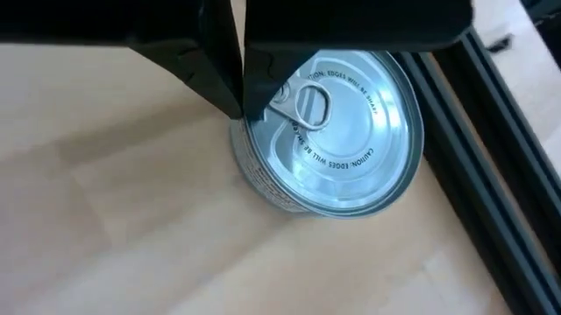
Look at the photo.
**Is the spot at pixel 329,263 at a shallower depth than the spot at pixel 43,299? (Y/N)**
N

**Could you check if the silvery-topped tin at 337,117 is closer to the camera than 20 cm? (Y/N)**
Y

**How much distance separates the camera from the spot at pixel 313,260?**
The spot at pixel 313,260 is at a depth of 11.8 cm.

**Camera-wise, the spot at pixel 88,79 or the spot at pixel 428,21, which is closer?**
Looking at the spot at pixel 88,79 and the spot at pixel 428,21, what sits nearer the lens is the spot at pixel 428,21.

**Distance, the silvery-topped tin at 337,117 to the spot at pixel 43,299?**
From the silvery-topped tin at 337,117 to the spot at pixel 43,299 it is 11.9 cm.

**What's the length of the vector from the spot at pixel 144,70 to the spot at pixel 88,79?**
The real-world distance between the spot at pixel 144,70 and the spot at pixel 88,79 is approximately 2.1 cm.

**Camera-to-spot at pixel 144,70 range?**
The scene depth at the spot at pixel 144,70 is 11.5 cm.

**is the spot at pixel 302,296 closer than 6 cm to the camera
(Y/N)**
N

